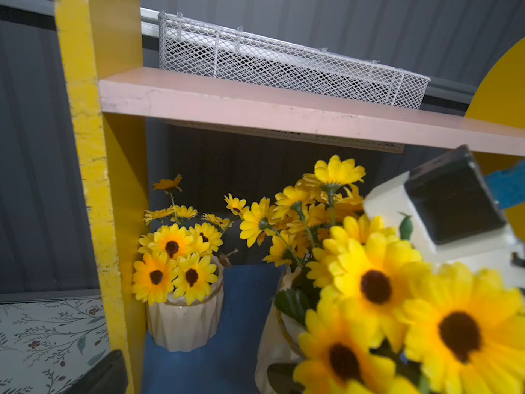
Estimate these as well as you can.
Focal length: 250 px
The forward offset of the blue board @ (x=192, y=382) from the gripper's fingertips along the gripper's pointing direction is 10 centimeters.
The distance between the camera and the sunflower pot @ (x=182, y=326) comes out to 27 centimeters.
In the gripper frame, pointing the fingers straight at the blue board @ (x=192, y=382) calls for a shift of 6 centimeters left and 18 centimeters down.
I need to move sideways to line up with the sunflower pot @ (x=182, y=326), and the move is 7 centimeters left.
